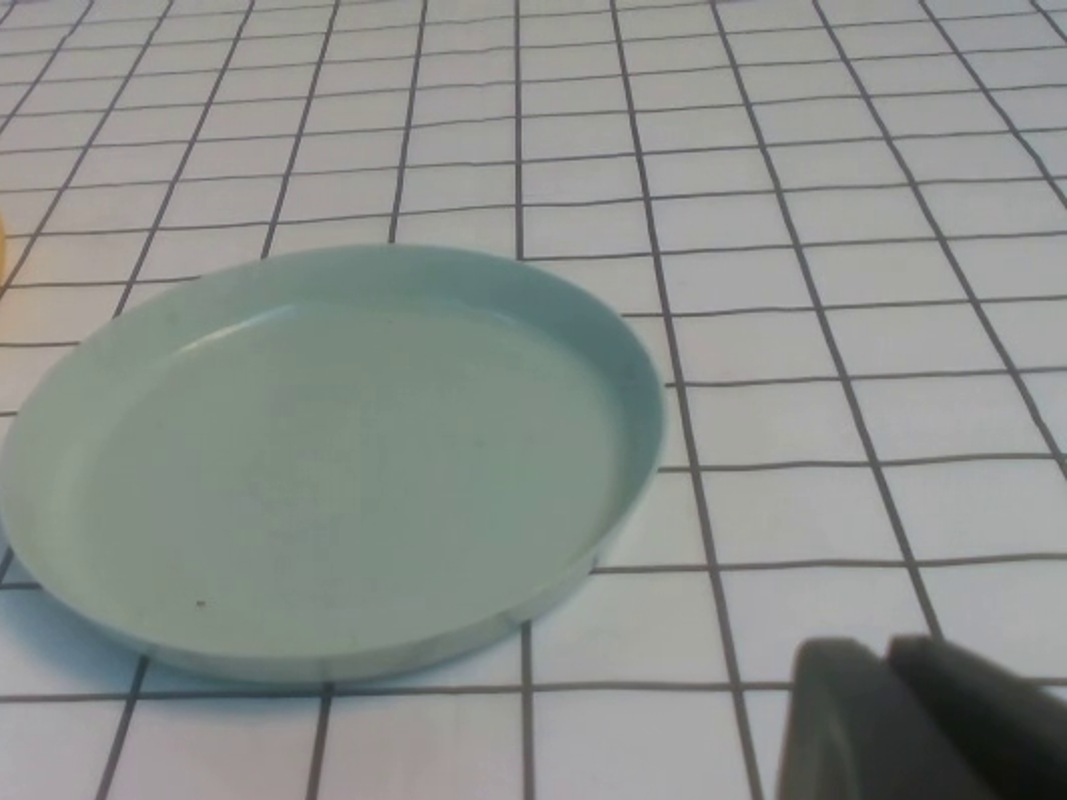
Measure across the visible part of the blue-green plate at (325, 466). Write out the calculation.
Physical size ≈ 18.7 cm
Opposite edges: (6, 531), (663, 399)
Size in pixels = √((663 - 6)² + (531 - 399)²) = 670 px
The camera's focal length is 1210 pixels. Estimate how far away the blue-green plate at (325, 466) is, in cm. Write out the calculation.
Depth = focal length · physical size / size in pixels = 1210 · 18.7 / 670 = 33.8 cm
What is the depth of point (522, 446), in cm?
35.8
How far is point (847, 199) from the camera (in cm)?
45.9
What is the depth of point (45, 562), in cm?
32.8
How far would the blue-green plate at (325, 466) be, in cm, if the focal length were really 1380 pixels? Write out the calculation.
Depth = focal length · physical size / size in pixels = 1380 · 18.7 / 670 = 38.5 cm
